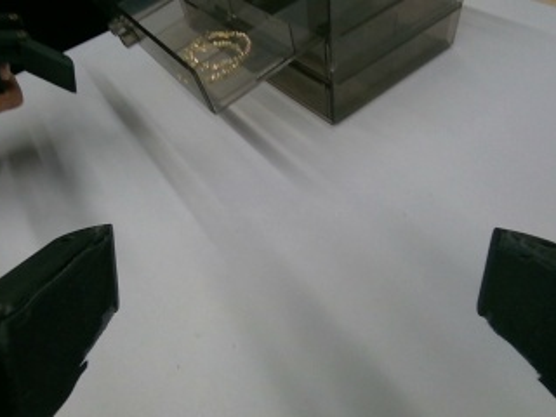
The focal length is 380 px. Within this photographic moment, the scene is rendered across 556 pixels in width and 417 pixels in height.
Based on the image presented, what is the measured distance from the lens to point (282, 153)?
0.916ft

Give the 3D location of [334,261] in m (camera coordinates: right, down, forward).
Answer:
(0.032, 0.031, 0.221)

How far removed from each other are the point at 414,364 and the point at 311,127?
177mm

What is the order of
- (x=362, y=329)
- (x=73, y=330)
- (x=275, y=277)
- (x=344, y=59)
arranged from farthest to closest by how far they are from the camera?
(x=344, y=59)
(x=275, y=277)
(x=362, y=329)
(x=73, y=330)

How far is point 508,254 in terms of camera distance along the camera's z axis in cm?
8.2

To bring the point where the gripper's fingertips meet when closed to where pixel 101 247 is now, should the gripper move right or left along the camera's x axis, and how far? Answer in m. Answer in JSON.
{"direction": "left", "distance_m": 0.040}

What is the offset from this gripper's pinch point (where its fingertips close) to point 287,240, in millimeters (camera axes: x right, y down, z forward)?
(3, 13, 122)

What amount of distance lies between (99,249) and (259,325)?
0.471ft

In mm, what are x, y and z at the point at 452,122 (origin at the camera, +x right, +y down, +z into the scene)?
(121, -60, 268)

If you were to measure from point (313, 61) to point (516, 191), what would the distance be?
5.90 inches

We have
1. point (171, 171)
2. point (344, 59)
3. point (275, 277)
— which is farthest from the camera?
point (171, 171)

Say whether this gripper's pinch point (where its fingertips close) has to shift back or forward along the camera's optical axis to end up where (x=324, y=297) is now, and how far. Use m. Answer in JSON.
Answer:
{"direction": "forward", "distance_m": 0.096}

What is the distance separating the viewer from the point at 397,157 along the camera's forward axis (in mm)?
258

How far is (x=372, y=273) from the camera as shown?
0.212m

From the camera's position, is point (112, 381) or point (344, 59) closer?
point (112, 381)

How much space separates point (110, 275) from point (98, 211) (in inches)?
8.70

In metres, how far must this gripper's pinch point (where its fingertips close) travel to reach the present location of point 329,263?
0.114

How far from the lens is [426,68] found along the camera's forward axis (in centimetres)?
30.8

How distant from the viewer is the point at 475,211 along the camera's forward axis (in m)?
0.224

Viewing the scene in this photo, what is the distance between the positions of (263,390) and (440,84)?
251mm

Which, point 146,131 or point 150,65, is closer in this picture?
point 146,131

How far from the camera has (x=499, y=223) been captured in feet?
0.711

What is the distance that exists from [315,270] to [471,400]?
0.310ft

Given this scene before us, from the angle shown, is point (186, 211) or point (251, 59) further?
point (186, 211)

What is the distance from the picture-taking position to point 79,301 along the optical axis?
0.069 m

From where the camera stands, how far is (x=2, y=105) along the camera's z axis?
0.277 metres

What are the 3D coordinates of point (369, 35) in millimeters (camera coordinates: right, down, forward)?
(60, -114, 252)
